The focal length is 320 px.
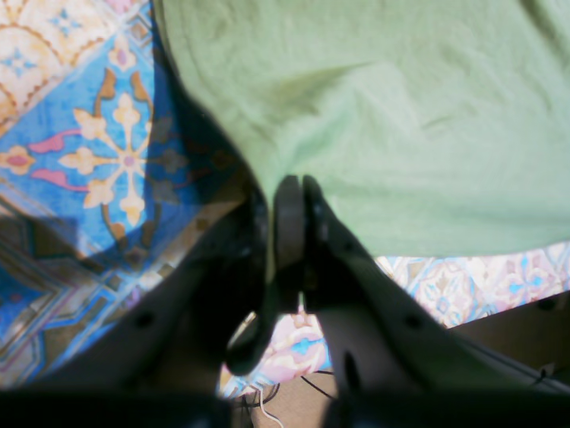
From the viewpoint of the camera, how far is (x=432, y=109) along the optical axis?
0.226 m

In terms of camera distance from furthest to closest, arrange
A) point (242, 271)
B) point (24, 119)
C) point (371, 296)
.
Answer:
point (24, 119), point (242, 271), point (371, 296)

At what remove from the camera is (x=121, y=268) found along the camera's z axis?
172 mm

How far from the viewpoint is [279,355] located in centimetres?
21.7

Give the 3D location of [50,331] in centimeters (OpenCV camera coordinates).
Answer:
(-11.8, 5.9, 16.1)

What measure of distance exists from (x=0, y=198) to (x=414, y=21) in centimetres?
25.8

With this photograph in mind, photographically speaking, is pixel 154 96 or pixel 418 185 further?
pixel 418 185

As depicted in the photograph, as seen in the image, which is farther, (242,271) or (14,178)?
(14,178)

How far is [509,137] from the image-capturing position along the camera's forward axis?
258mm

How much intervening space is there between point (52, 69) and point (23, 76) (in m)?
0.013

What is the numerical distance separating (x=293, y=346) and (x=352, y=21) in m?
0.213

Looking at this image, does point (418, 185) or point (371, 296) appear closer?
point (371, 296)

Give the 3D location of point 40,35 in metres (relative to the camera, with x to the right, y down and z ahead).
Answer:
(-0.114, -0.084, 0.151)

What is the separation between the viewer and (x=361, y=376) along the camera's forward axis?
75 millimetres

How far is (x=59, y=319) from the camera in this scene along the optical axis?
0.532ft

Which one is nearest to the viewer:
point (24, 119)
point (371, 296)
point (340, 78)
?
point (371, 296)

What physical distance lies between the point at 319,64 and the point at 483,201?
17.0 cm

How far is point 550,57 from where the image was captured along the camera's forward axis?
265mm

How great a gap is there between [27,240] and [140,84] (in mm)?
95

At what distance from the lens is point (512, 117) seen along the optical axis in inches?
10.12

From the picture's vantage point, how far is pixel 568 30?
0.872ft

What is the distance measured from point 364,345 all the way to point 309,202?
4.6 centimetres

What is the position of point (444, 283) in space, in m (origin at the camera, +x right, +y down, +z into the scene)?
(0.141, 0.061, 0.283)
